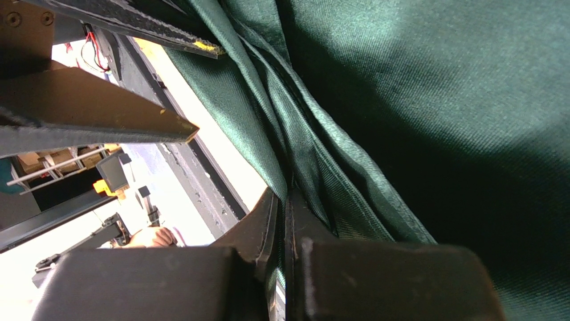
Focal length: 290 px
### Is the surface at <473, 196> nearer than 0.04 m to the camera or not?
No.

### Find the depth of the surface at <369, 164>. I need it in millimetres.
Approximately 103 mm.

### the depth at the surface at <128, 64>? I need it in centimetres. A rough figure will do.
Approximately 35 cm.

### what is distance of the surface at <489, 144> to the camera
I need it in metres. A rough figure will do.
Approximately 0.08 m.

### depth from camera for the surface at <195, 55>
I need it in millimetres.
Approximately 127 mm.

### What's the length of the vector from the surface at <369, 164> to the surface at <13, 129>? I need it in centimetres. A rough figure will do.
Approximately 12 cm.

